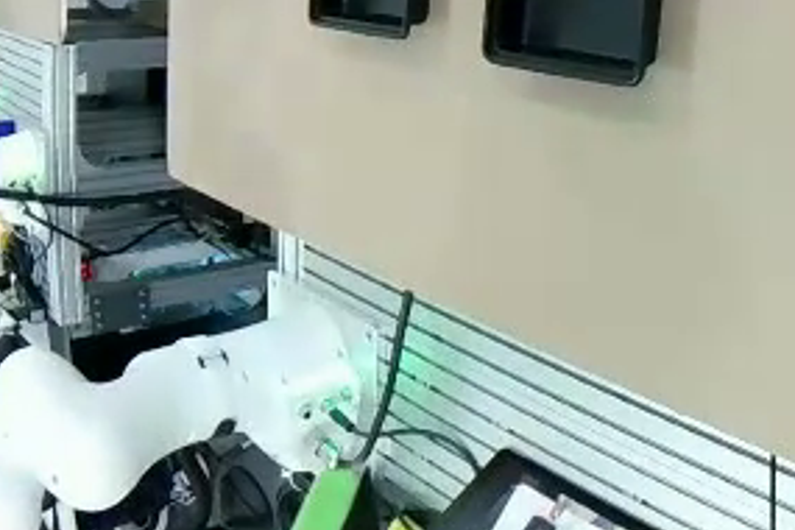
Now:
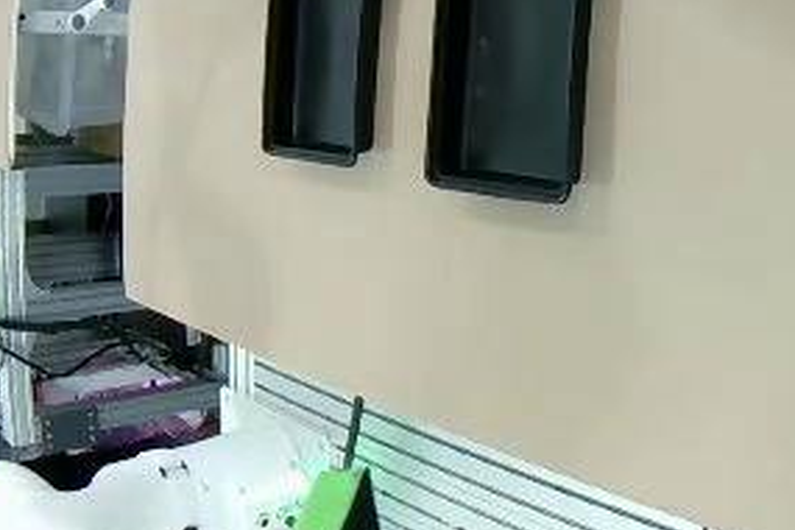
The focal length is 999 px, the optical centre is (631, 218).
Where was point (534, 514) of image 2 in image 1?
[590, 421]
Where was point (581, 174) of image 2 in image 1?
[658, 54]
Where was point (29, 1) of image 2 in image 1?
out of view
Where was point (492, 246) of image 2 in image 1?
[555, 131]
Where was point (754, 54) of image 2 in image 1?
out of view
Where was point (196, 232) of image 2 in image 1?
[241, 109]
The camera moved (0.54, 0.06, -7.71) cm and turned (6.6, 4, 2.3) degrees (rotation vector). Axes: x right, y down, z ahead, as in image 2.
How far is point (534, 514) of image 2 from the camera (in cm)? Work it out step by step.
In image 1: (590, 421)
Lens distortion: too large to triangulate
Estimated depth: about 93.5 cm
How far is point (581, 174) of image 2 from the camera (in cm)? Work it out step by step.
In image 1: (658, 54)
Lens distortion: small
With the camera's turn undone = (658, 54) rotated by (-6.6, -4, -2.3) degrees = (584, 171)
Shift in x = 584 - 581 = 3 px, too small to triangulate
Estimated depth: about 69.7 cm
